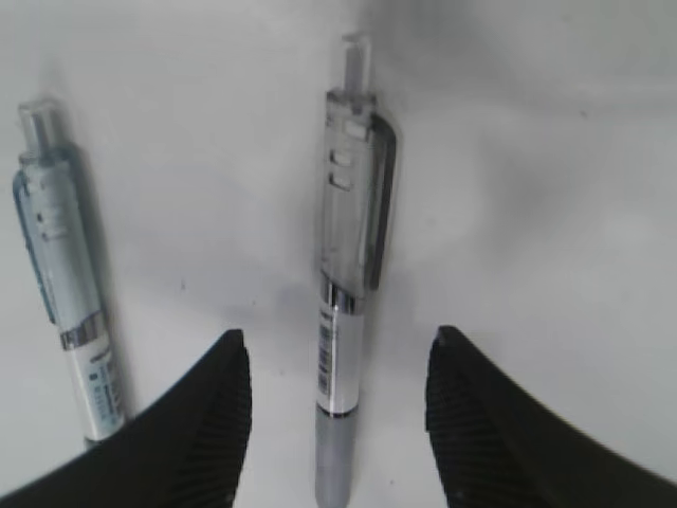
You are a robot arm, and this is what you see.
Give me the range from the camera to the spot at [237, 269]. I'd say 13.6 centimeters.
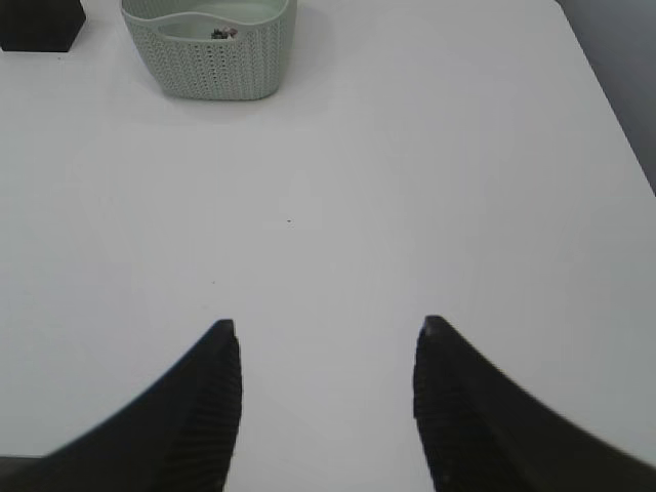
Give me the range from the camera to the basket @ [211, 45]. I'd say 44.0 centimeters.
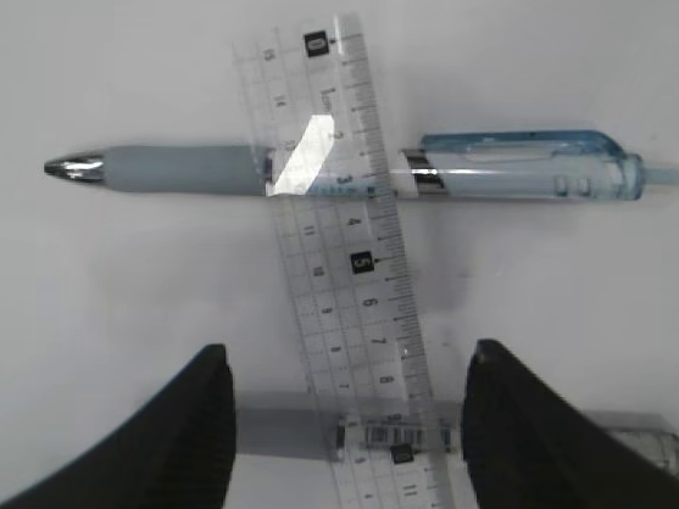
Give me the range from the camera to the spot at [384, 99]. I'd say 14.3 centimeters.
